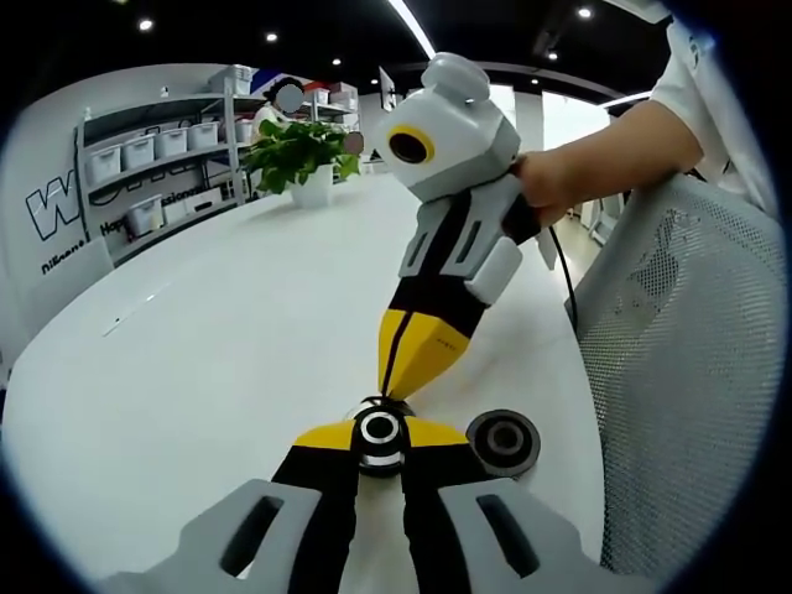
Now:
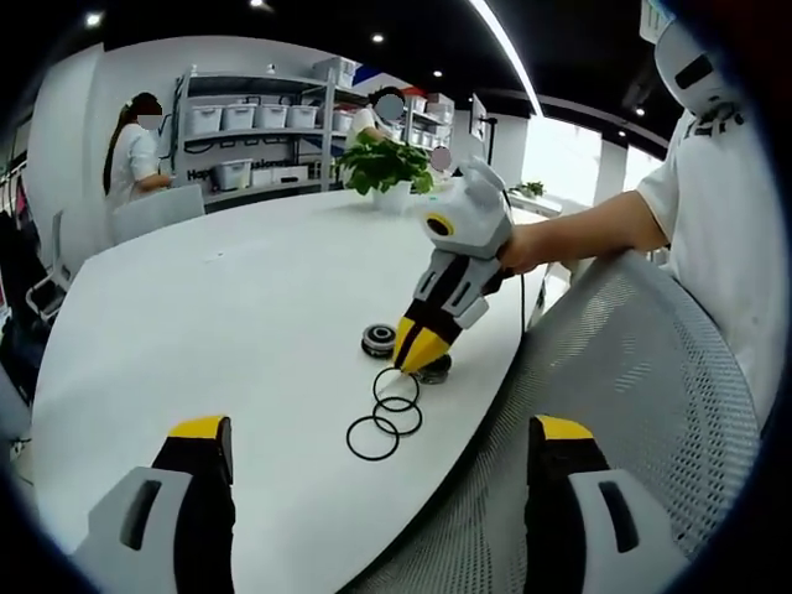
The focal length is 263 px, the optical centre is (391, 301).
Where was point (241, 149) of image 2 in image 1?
[149, 187]
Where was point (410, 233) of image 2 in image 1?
[346, 222]
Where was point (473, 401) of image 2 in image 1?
[582, 472]
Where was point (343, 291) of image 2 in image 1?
[278, 336]
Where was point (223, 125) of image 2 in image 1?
[124, 165]
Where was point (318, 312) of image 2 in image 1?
[247, 393]
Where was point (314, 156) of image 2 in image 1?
[224, 175]
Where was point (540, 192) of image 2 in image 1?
hidden
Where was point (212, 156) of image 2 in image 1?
[121, 203]
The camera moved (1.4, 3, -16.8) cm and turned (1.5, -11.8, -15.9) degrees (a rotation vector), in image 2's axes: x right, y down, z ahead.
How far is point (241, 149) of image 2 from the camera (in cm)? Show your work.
Match in image 1: (149, 187)
Lens distortion: too large to triangulate
Estimated depth: about 203.2 cm
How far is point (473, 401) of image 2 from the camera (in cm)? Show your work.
Match in image 1: (582, 472)
Lens distortion: too large to triangulate
Estimated depth: about 23.9 cm
